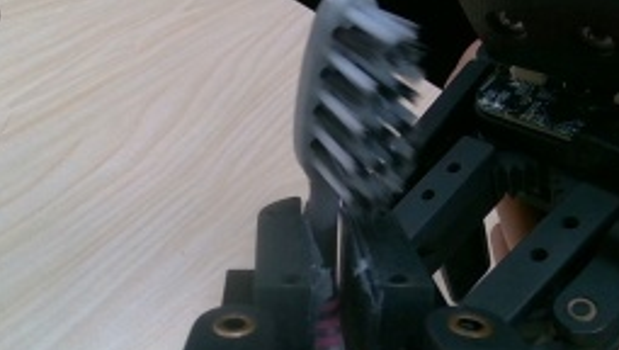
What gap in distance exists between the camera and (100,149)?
311 mm

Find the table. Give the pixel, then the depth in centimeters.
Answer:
(1,183), 27.2 centimeters

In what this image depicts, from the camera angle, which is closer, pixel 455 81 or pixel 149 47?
pixel 455 81

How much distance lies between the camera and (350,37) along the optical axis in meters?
0.083

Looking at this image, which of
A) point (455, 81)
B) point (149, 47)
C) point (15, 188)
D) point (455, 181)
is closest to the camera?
point (455, 181)

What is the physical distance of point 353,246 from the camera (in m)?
0.088

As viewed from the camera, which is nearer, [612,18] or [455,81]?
[612,18]

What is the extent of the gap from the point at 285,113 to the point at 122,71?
0.119 m

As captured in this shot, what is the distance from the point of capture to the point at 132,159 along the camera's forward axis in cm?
31.5

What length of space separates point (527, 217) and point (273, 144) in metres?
0.228

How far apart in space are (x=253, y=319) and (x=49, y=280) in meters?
0.214

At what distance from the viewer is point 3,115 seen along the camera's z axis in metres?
0.303

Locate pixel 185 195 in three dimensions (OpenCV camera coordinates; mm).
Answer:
(-74, 12, 311)

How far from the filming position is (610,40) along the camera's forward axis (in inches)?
4.64

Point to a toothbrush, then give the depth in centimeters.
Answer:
(353, 100), 8.5 centimeters

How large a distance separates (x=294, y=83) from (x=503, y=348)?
0.371 metres

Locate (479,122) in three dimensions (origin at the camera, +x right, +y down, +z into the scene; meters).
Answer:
(0.047, -0.014, 0.151)

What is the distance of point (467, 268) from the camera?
0.552ft

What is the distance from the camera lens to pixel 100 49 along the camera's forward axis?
0.372 metres
